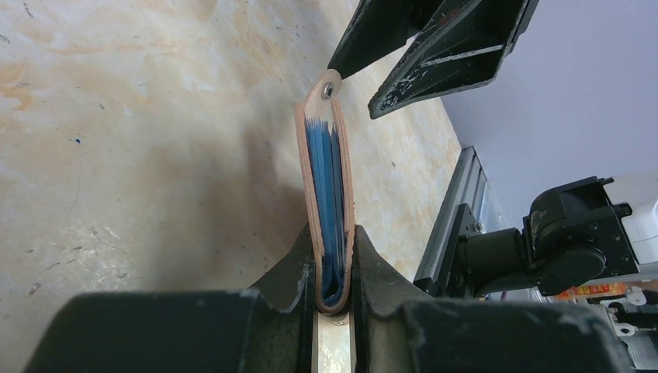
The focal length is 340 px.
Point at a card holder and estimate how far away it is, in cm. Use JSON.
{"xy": [323, 147], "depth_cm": 12.0}
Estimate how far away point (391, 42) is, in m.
0.207
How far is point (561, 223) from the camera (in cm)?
28.7
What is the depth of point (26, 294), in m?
0.092
